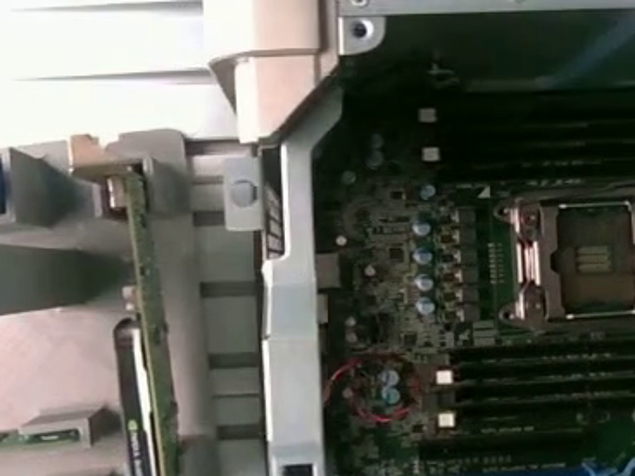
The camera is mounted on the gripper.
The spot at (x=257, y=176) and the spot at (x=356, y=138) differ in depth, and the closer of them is the spot at (x=257, y=176).
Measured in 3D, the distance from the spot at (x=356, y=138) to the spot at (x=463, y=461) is 18.1 centimetres.
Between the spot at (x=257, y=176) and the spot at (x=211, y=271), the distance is 16.2 centimetres.
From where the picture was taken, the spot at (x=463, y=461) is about 35.7 centimetres away.
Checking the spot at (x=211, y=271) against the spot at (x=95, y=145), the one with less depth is the spot at (x=95, y=145).
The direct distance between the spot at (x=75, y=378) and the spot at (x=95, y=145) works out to 16.4 centimetres.
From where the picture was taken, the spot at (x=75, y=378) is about 36.9 centimetres away.
